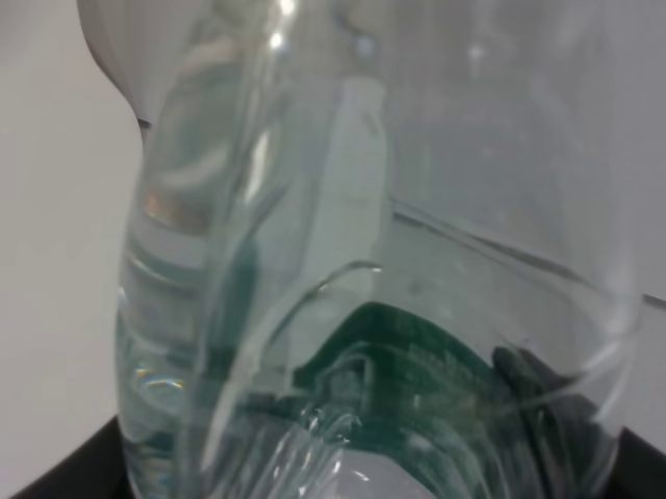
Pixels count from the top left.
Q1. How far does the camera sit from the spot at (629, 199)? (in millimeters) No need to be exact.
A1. 240 mm

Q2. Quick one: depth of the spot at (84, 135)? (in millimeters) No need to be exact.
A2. 245 mm

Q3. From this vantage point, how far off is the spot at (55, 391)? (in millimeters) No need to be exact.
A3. 282 mm

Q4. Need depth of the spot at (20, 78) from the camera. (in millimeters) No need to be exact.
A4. 206 mm

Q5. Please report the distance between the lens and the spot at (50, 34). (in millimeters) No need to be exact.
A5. 212 mm

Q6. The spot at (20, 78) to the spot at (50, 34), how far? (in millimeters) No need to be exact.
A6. 19 mm

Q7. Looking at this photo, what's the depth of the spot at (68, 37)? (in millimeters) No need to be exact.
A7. 220 mm

